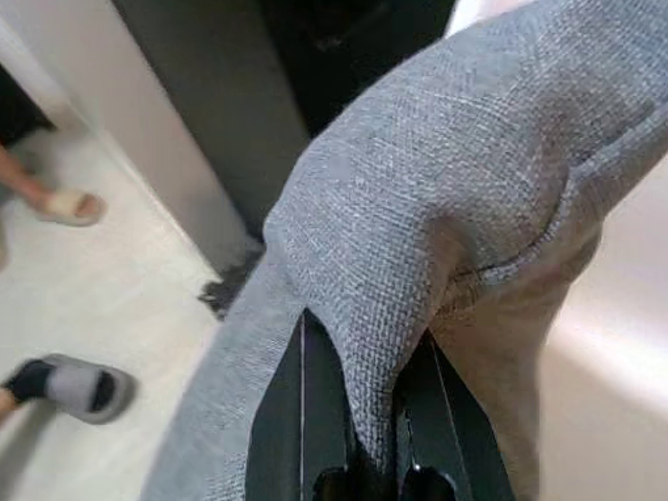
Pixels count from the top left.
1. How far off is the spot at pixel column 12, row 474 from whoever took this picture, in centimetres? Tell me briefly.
The camera is 91.3 centimetres from the spot at pixel column 12, row 474.
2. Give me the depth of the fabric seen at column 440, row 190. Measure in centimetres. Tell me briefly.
Somewhere near 8.1 centimetres.
